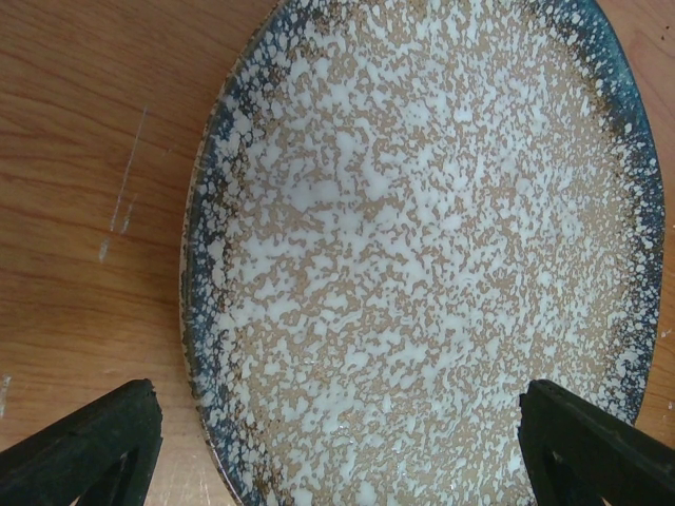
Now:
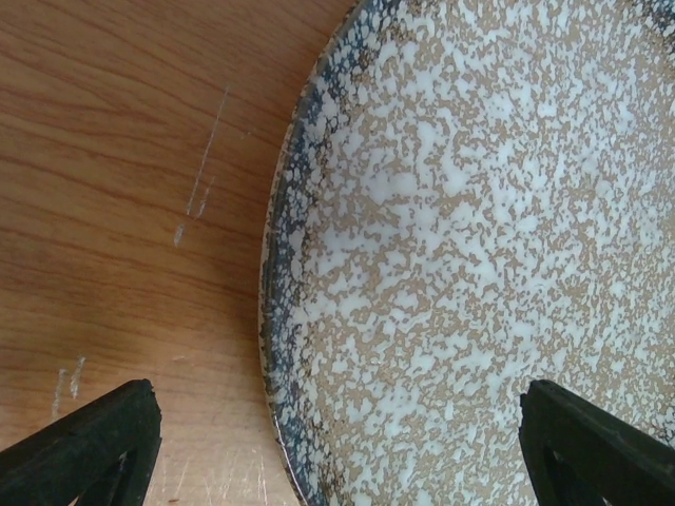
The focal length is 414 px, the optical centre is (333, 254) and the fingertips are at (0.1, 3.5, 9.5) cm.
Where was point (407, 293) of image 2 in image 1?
[336, 294]
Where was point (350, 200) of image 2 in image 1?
[272, 209]
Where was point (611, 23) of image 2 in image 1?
[518, 34]
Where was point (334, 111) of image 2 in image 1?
[248, 126]
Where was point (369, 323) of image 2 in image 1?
[300, 324]
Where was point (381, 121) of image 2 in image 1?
[298, 133]
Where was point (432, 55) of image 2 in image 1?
[346, 69]
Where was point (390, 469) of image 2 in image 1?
[331, 464]
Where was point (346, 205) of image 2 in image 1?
[268, 214]
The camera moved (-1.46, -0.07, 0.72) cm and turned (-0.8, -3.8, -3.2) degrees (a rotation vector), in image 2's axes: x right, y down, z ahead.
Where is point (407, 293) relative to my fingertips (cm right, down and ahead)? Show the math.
Same point in image 1: (336, 294)
Lens distortion: small
Without the rotation = (336, 294) rotated by (0.8, 3.8, 3.2) degrees = (361, 289)
Shift in x = 361 - 407 = -46 px
Pixels from centre = 361 - 333 = 28 px
Depth = (focal length * move right - pixels from centre * move ahead) / shift = (414 * (-1.46) - 28 * 0.72) / (-46) = (-604.44 - 20.16) / (-46) = -624.6 / (-46) = 13.6 cm
Right of the camera = (x - centre x) * depth / focal length = (407 - 333) * 13.6 / 414 = 2.4 cm
Down from the camera = (y - centre y) * depth / focal length = (293 - 254) * 13.6 / 414 = 1.3 cm
From the fingertips = (right, down, depth) - fingertips = (2.4, 1.3, 13.6) - (0.1, 3.5, 9.5) = (2.3, -2.2, 4.1) cm
Between the fingers? no
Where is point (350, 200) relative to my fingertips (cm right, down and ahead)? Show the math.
Same point in image 1: (272, 209)
Lens distortion: small
Without the rotation = (272, 209) rotated by (0.8, 3.8, 3.2) degrees = (302, 201)
Shift in x = 302 - 350 = -48 px
Pixels from centre = 302 - 333 = -31 px
Depth = (focal length * move right - pixels from centre * move ahead) / shift = (414 * (-1.46) - (-31) * 0.72) / (-48) = (-604.44 - (-22.32)) / (-48) = -582.12 / (-48) = 12.1 cm
Right of the camera = (x - centre x) * depth / focal length = (350 - 333) * 12.1 / 414 = 0.5 cm
Down from the camera = (y - centre y) * depth / focal length = (200 - 254) * 12.1 / 414 = -1.6 cm
From the fingertips = (right, down, depth) - fingertips = (0.5, -1.6, 12.1) - (0.1, 3.5, 9.5) = (0.4, -5.1, 2.6) cm
Between the fingers? no
